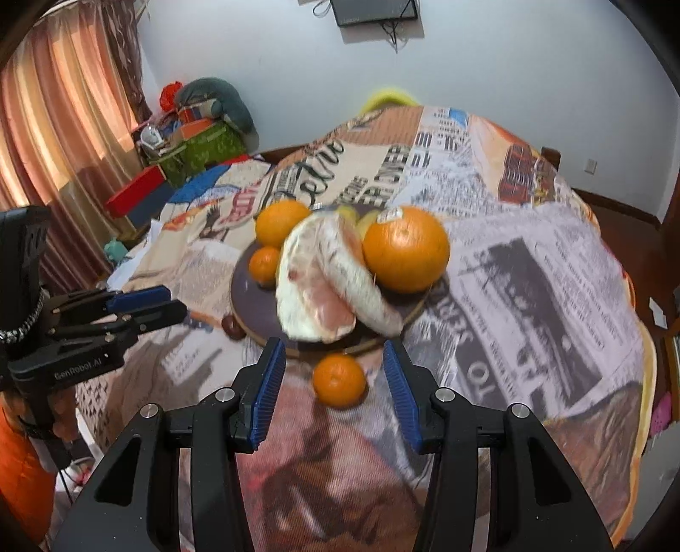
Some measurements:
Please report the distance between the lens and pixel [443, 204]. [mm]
Roughly 290 mm

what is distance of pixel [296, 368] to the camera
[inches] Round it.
Roughly 7 in

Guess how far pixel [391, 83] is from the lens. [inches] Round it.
Roughly 42 in

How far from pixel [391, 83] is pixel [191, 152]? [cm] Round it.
Roughly 118 cm

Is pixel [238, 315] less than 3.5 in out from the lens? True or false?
False

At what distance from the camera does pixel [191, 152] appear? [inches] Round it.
Roughly 49 in

